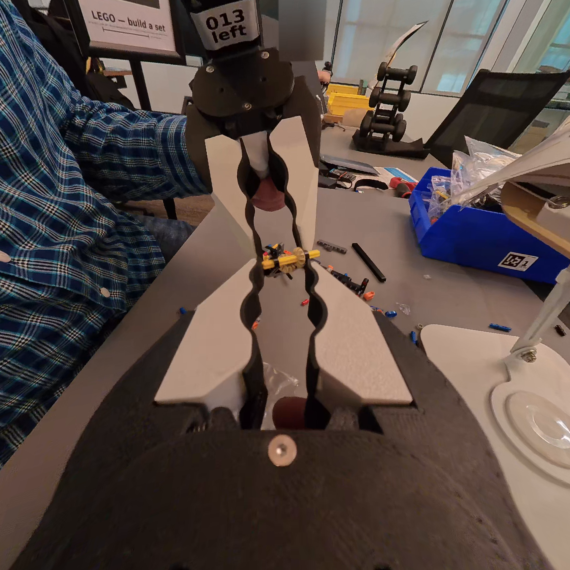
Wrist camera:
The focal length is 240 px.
What's the distance from my viewpoint to the spot at (x=452, y=296)? Don't use digits. three hundred sixty millimetres
I need the actual distance from the spot at (x=477, y=151) to the spot at (x=286, y=170), not the on-screen one. Don't use digits. four hundred thirty-one millimetres
How far is the spot at (x=562, y=67) from the spot at (x=68, y=43)? Don't use digits. five thousand seven hundred fifty millimetres
The spot at (x=452, y=296) to the spot at (x=410, y=15), how far? Don't use digits. five thousand two hundred forty-two millimetres
For this image, determine the depth of the spot at (x=216, y=350). Don't use digits. seventy-six millimetres
Determine whether the spot at (x=477, y=151) is located at a distance greater than 200 millimetres from the camera. yes
Compared to the spot at (x=286, y=170), how much farther from the lens is the spot at (x=68, y=43)? Don't use digits. eight hundred twenty-two millimetres
Tell me how far into the scene the spot at (x=562, y=67) sits, measured from the camera. Don't use digits. three thousand three hundred seventy-three millimetres
